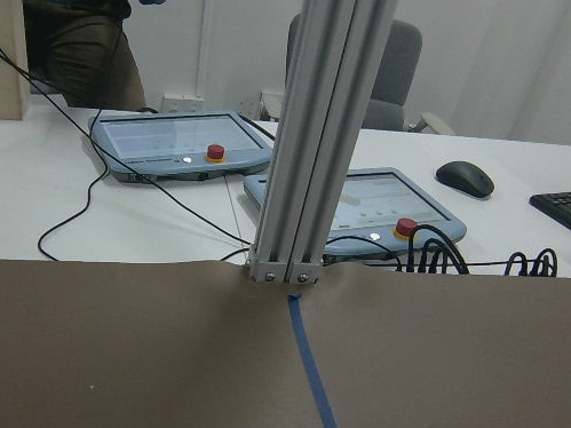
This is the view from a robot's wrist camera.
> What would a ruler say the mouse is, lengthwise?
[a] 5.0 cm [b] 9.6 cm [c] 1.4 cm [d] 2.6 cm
b
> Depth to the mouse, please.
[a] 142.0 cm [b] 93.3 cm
b
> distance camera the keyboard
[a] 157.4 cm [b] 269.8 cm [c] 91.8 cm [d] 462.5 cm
c
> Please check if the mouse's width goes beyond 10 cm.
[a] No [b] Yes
a
